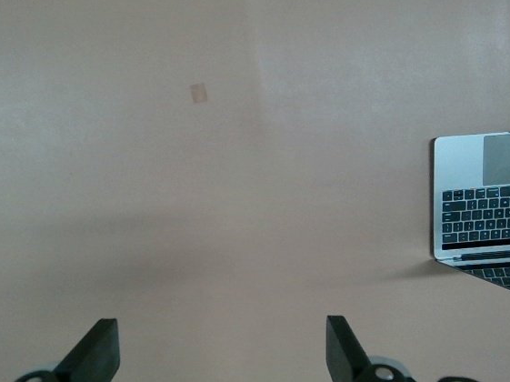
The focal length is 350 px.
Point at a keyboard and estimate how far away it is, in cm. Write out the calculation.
Pixel: (481, 217)
Opposite edges: (486, 188), (490, 244)
Size in pixels = √((490 − 486)² + (244 − 188)²) = 56 px
Physical size ≈ 10.0 cm
Depth = focal length × physical size ÷ size in pixels = 350 × 10.0 ÷ 56 = 62.5 cm
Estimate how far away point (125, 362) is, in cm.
63.4
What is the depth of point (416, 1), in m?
0.552
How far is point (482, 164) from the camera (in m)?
0.586
